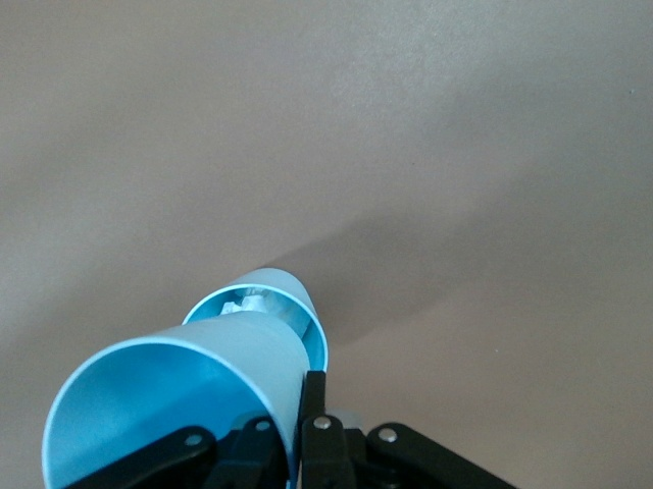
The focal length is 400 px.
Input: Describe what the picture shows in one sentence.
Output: A black gripper holds a light blue cup by its wall, with another light blue cup just behind it, above a plain grey-beige surface.
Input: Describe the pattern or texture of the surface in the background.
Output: Plain and smooth, with soft shadows
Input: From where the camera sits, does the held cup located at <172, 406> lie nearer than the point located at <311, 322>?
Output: Yes.
